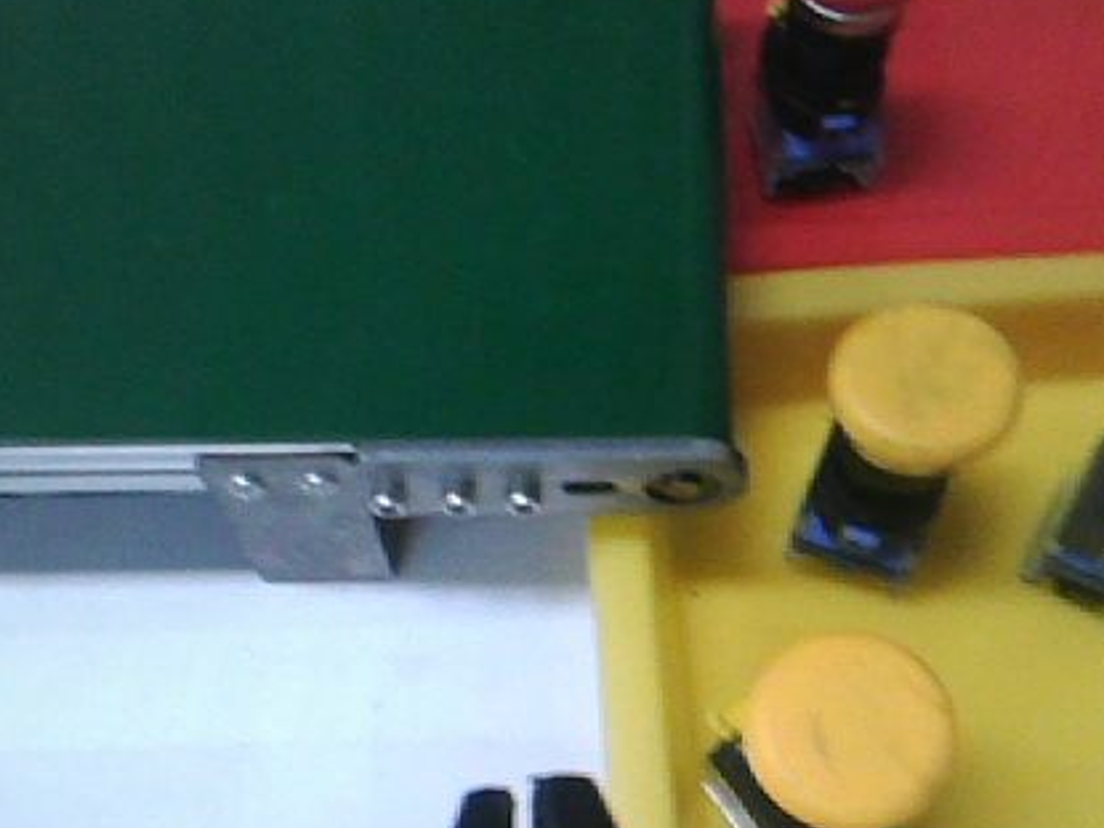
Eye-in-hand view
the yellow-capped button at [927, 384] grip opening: 0.037m
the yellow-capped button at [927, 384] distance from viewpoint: 0.260m
